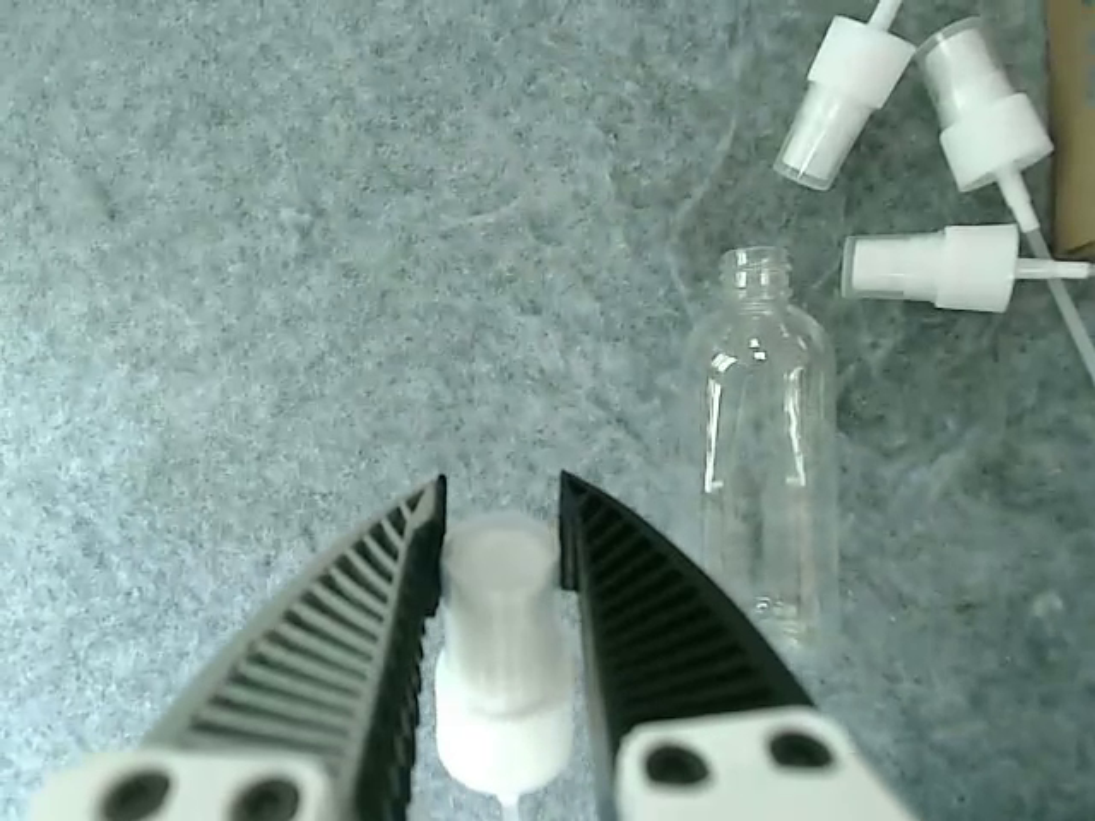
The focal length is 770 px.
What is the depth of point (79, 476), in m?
0.28
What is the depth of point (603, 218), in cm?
23.8
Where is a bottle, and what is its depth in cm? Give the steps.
Location: (758, 431)
Opposite edges: (685, 450), (834, 445)
Span in pixels = sqrt((834 - 685)^2 + (450 - 445)^2) = 149 px
Real span ≈ 4.2 cm
Depth = focal length * real span / span in pixels = 770 * 4.2 / 149 = 21.7 cm
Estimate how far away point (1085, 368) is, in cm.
21.3
